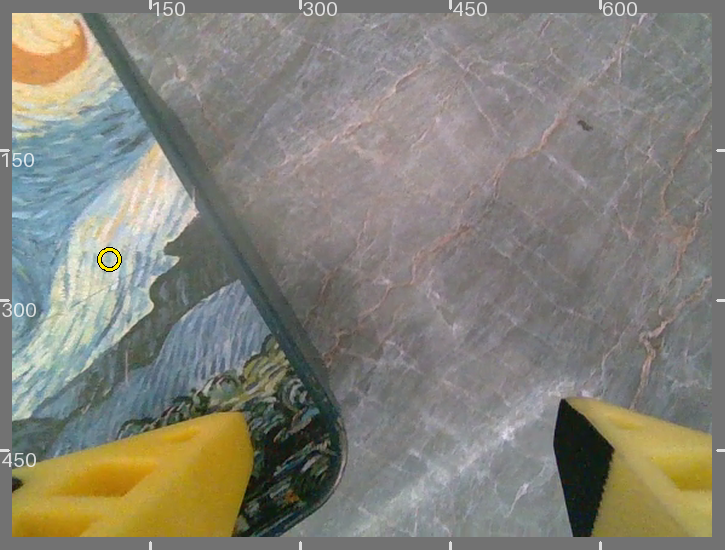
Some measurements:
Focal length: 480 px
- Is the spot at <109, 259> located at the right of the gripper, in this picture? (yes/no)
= No
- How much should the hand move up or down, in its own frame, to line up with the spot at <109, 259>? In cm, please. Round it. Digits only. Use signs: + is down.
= -3
